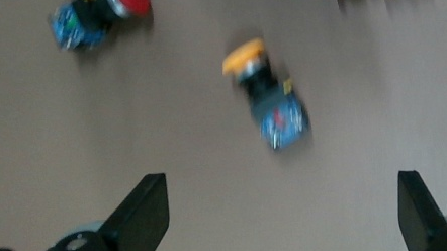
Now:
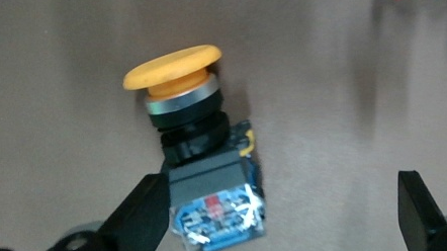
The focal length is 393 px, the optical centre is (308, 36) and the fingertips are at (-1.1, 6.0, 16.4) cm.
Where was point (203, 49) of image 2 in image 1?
[253, 40]
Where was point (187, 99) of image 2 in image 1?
[251, 66]
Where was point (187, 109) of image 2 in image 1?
[254, 73]
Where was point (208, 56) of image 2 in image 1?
[256, 44]
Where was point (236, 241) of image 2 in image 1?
[294, 140]
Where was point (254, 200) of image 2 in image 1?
[297, 114]
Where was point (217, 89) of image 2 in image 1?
[266, 59]
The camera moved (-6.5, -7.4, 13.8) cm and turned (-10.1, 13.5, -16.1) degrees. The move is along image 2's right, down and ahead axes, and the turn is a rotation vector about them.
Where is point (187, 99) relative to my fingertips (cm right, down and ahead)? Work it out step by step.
Match in image 1: (251, 66)
Lens distortion: small
With the camera's turn undone = (251, 66) rotated by (10.1, -13.5, 16.1) degrees = (155, -35)
Parallax in y = -35 - 99 = -134 px
Pixels from centre = -35 - 36 = -71 px
Depth = (focal length * move down - pixels from centre * move ahead) / parallax = (393 * (-7.4) - (-71) * 13.8) / (-134) = (-2908.2 - (-979.8)) / (-134) = -1928.4 / (-134) = 14.4 cm
Right of the camera = (x - centre x) * depth / focal length = (187 - 308) * 14.4 / 393 = -4.4 cm
Down from the camera = (y - centre y) * depth / focal length = (99 - 36) * 14.4 / 393 = 2.3 cm
Offset = (right, down, depth) - fingertips = (-4.4, 2.3, 14.4) - (-1.1, 6.0, 16.4) = (-3.3, -3.7, -2.0) cm
Between the fingers? no
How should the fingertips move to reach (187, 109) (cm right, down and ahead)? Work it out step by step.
Match in image 1: (254, 73)
Lens distortion: small
With the camera's turn undone = (254, 73) rotated by (10.1, -13.5, 16.1) degrees = (156, -27)
Parallax in y = -27 - 109 = -136 px
Pixels from centre = -27 - 36 = -63 px
Depth = (focal length * move down - pixels from centre * move ahead) / parallax = (393 * (-7.4) - (-63) * 13.8) / (-136) = (-2908.2 - (-869.4)) / (-136) = -2038.8 / (-136) = 15.0 cm
Right of the camera = (x - centre x) * depth / focal length = (187 - 308) * 15.0 / 393 = -4.6 cm
Down from the camera = (y - centre y) * depth / focal length = (109 - 36) * 15.0 / 393 = 2.8 cm
Offset = (right, down, depth) - fingertips = (-4.6, 2.8, 15.0) - (-1.1, 6.0, 16.4) = (-3.5, -3.2, -1.4) cm
Between the fingers? no
